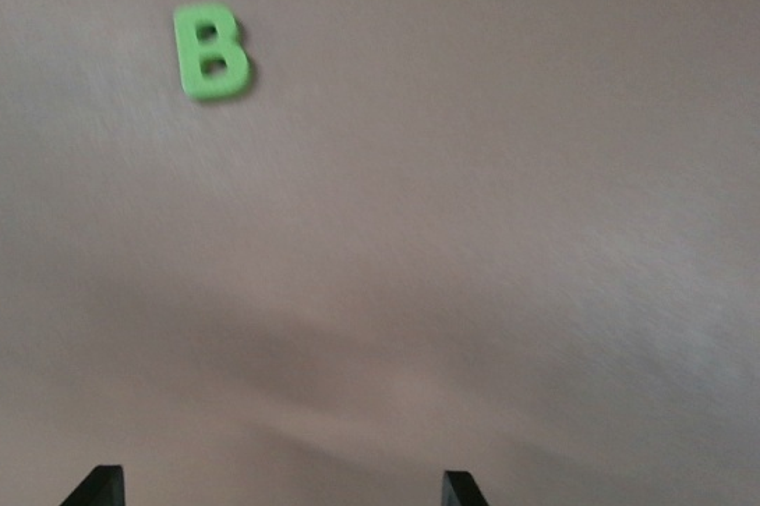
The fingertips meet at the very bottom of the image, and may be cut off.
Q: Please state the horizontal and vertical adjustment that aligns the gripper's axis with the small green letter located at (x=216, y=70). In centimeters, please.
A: left: 2.7 centimeters, up: 14.0 centimeters
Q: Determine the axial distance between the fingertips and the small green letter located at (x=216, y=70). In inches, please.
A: ~1.8 inches
